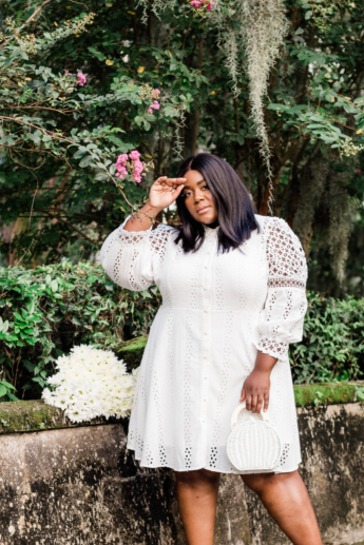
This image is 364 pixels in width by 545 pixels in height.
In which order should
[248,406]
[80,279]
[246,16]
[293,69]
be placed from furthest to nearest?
[293,69], [246,16], [80,279], [248,406]

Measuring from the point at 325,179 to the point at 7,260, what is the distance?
2.50 metres

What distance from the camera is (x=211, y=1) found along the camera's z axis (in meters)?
4.60

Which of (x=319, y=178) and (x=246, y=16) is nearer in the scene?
(x=246, y=16)

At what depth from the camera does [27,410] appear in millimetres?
3628

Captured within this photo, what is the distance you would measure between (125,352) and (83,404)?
1.65 feet

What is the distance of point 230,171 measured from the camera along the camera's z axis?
144 inches

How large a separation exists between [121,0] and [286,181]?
1995 mm

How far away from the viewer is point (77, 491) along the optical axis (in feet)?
12.2

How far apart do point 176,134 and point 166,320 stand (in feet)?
6.89

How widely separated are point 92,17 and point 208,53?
134cm

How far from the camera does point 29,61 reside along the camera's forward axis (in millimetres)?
5188

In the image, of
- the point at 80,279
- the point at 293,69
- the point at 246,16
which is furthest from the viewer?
the point at 293,69

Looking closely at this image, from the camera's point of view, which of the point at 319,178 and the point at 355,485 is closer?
the point at 355,485

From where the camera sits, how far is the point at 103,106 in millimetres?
5185

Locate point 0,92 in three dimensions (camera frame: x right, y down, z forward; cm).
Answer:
(-91, -91, 475)

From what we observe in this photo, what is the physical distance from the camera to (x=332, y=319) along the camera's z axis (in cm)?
508

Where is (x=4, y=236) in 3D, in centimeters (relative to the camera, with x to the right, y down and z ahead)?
(-137, -28, 724)

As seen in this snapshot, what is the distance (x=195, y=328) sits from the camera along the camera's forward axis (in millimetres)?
3570

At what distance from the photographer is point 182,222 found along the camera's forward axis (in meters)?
3.74

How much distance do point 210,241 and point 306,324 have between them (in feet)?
4.89

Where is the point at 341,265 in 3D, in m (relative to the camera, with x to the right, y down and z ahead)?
(1.17, -0.05, 6.89)

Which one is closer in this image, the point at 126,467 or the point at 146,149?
the point at 126,467
